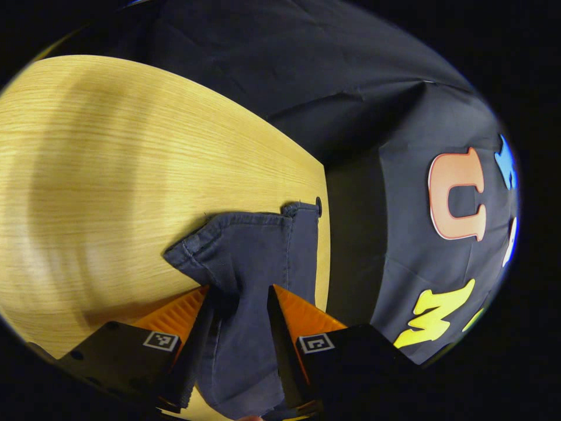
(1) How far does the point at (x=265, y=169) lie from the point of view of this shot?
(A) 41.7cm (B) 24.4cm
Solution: B
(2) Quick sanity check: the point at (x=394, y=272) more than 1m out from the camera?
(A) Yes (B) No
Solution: B
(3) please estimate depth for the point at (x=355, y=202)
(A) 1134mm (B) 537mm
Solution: B
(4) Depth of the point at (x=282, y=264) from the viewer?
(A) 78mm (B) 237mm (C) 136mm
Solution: B
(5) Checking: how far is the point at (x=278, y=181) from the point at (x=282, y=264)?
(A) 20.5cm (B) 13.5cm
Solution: B
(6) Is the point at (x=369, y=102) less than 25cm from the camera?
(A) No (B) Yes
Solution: A
